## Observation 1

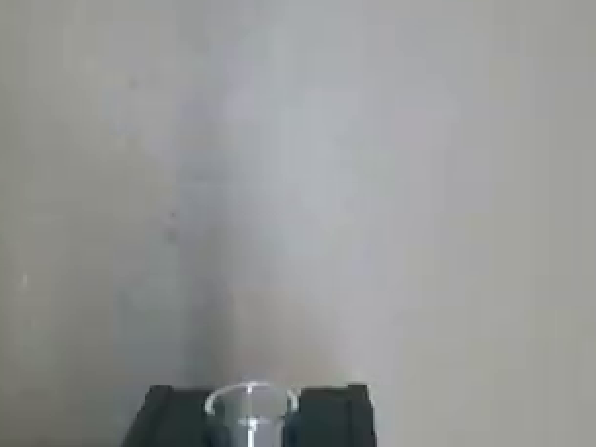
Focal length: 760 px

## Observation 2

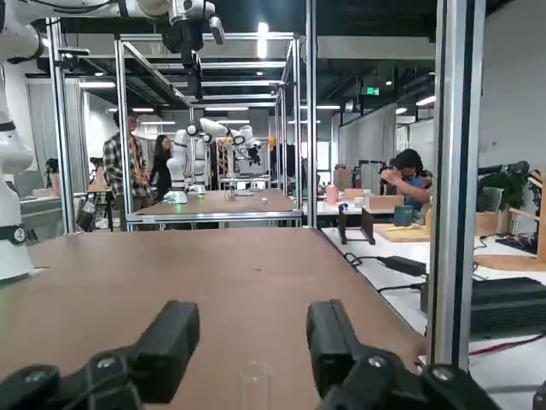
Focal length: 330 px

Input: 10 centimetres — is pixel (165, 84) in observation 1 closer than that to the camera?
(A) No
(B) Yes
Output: A
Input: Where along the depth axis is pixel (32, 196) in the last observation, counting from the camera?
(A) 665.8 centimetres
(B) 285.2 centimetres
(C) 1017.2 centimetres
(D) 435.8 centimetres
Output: D
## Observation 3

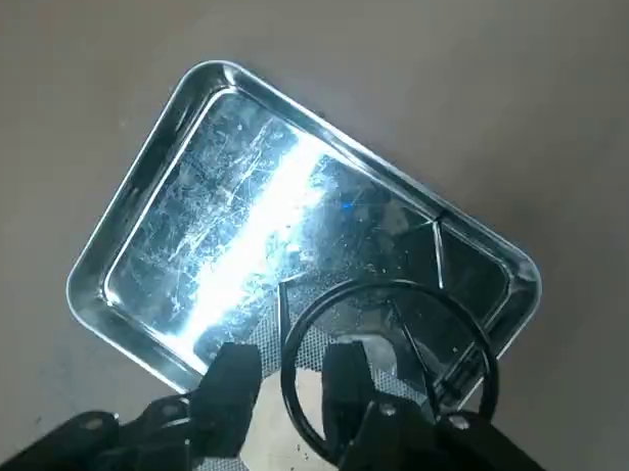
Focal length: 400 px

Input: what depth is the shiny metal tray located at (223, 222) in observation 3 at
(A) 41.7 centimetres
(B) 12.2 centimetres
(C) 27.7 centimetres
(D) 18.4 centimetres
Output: C
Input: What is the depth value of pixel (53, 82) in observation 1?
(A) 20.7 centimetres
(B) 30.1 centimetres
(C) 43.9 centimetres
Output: B
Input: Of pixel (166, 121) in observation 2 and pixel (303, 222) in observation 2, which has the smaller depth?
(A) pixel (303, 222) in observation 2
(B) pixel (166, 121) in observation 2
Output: A
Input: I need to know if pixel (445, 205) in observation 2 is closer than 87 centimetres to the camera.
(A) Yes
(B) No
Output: A
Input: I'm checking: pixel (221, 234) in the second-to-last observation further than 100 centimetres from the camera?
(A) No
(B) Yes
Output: B
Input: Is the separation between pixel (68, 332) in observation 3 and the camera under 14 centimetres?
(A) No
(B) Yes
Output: A
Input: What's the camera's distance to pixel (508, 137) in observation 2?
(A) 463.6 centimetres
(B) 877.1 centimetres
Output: A
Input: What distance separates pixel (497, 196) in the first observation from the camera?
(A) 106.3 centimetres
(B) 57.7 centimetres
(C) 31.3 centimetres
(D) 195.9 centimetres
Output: C
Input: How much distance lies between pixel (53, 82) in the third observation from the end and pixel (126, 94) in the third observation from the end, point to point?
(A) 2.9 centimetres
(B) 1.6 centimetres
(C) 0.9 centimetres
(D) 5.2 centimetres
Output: A
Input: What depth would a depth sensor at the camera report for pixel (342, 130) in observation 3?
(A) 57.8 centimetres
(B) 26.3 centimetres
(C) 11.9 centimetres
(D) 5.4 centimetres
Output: B
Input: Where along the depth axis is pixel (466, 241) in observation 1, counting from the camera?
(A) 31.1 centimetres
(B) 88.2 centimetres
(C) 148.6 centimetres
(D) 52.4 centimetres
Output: A
